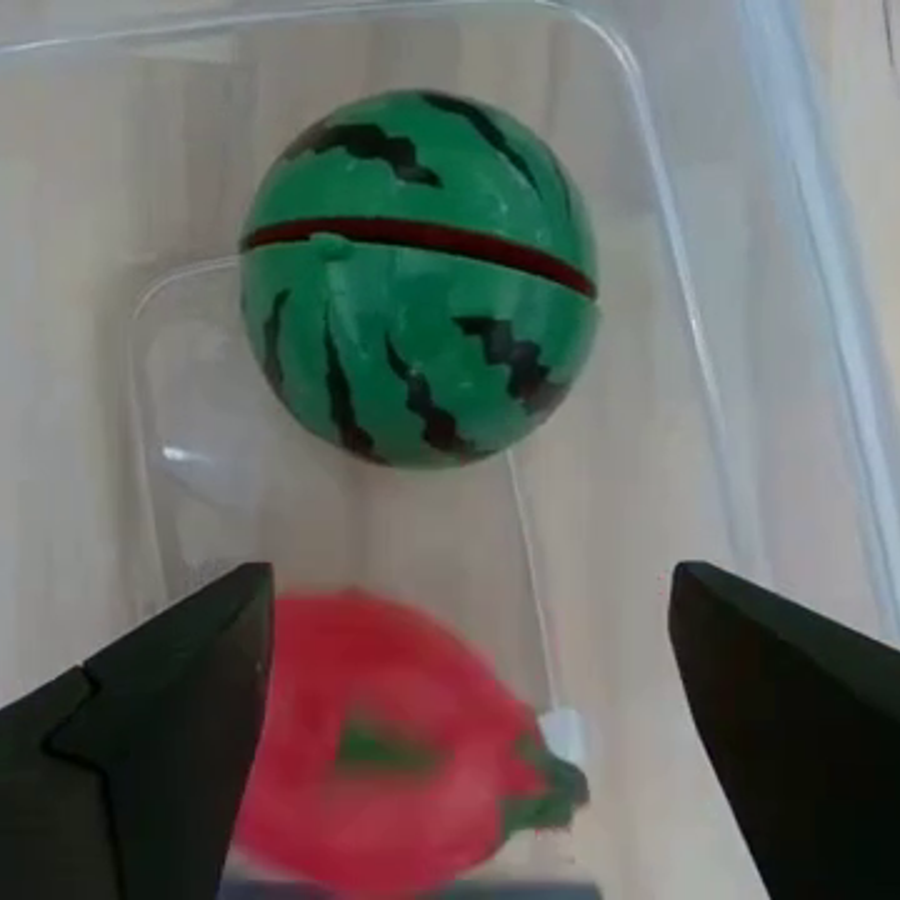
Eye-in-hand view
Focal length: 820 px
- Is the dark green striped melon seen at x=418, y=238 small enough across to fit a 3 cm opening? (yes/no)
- no
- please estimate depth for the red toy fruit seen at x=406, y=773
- It's roughly 13.9 cm from the lens.
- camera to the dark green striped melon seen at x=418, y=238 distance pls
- The dark green striped melon seen at x=418, y=238 sits about 11.5 cm away.
